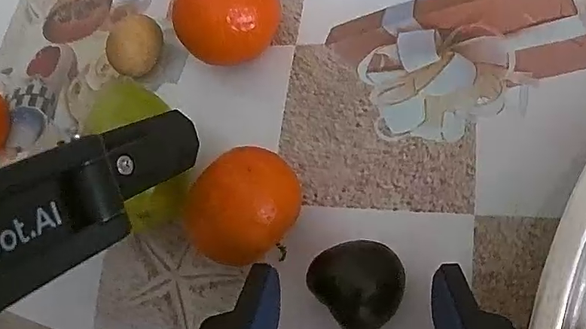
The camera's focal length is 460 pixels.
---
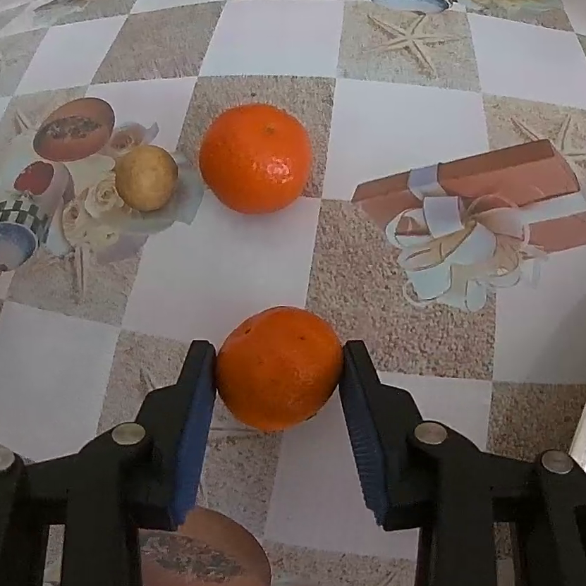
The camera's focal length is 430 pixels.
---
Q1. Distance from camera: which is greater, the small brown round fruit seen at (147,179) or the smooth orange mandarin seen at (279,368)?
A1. The small brown round fruit

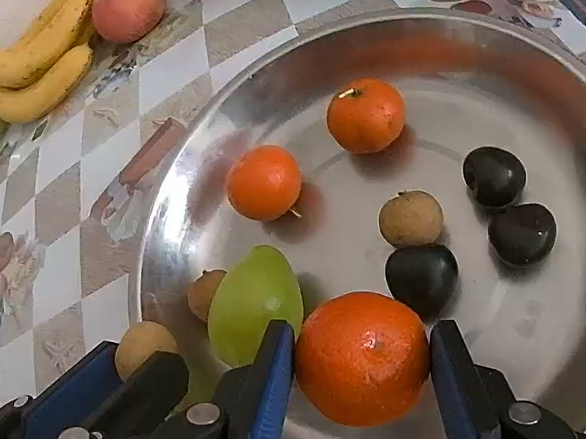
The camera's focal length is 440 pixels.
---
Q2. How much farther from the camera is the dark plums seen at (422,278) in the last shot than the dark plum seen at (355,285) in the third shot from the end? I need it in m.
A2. 0.039 m

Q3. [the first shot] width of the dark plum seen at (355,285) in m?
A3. 0.024 m

